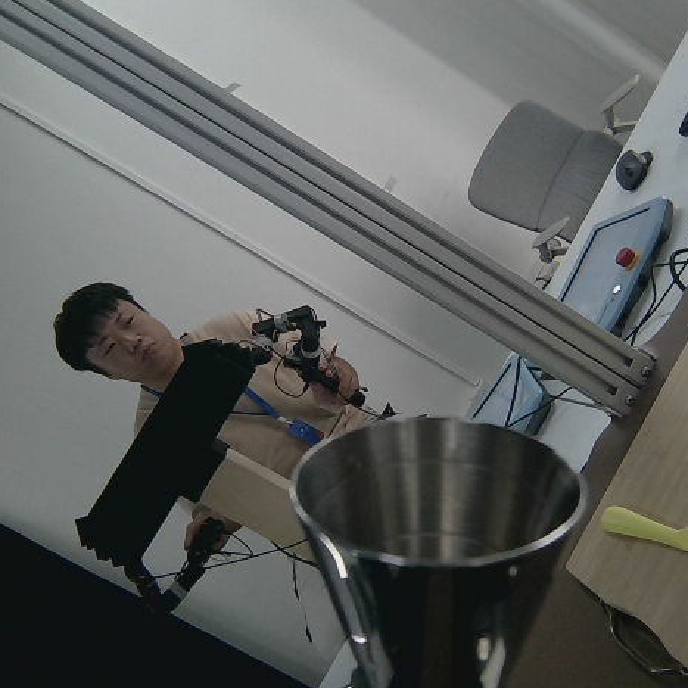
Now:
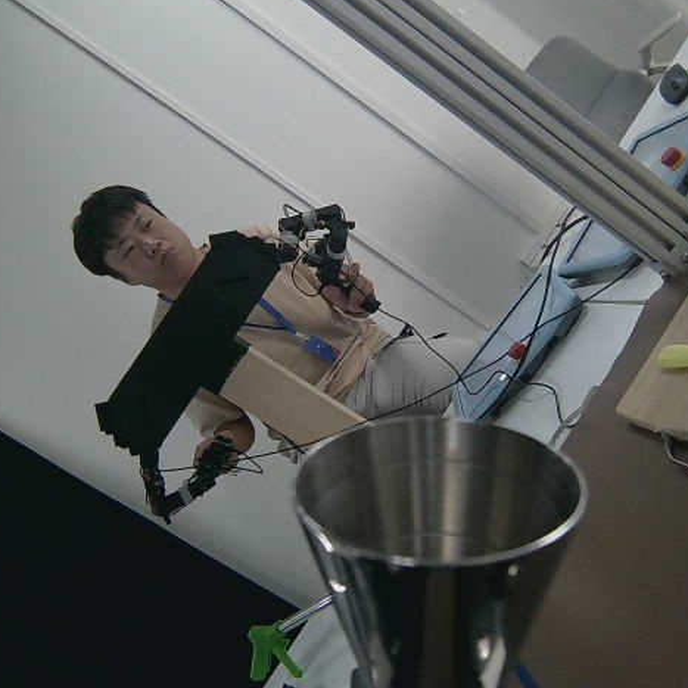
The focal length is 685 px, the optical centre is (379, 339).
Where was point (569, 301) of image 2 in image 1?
[537, 398]
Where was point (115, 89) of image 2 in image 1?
[94, 175]
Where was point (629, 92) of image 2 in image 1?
[595, 151]
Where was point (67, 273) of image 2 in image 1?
[53, 358]
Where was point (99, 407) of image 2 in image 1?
[79, 522]
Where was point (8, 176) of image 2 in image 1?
out of view
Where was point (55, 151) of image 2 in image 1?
[37, 239]
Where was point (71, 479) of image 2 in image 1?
[65, 567]
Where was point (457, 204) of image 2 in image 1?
hidden
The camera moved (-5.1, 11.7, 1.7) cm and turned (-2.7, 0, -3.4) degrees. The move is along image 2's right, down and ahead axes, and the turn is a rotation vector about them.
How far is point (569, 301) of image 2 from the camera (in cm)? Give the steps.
Match in image 1: (537, 398)
Lens distortion: small
With the camera's turn undone = (537, 398) rotated by (2.7, 0, 3.4) degrees = (534, 375)
Shift in y = 375 - 301 = 74 px
Pixels from centre = 375 - 339 = 36 px
Depth = (focal length · move down - pixels from centre · move ahead) / shift = (685 · 11.7 - 36 · 1.7) / 74 = (8014.5 - 61.2) / 74 = 7953.3 / 74 = 107.5 cm
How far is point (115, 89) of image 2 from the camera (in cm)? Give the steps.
Match in image 1: (94, 175)
Lens distortion: small
With the camera's turn undone = (94, 175) rotated by (2.7, 0, 3.4) degrees = (102, 124)
Shift in y = 124 - 89 = 35 px
Pixels from centre = 124 - 339 = -215 px
Depth = (focal length · move down - pixels from centre · move ahead) / shift = (685 · 11.7 - (-215) · 1.7) / 35 = (8014.5 - (-365.5)) / 35 = 8380 / 35 = 239.4 cm
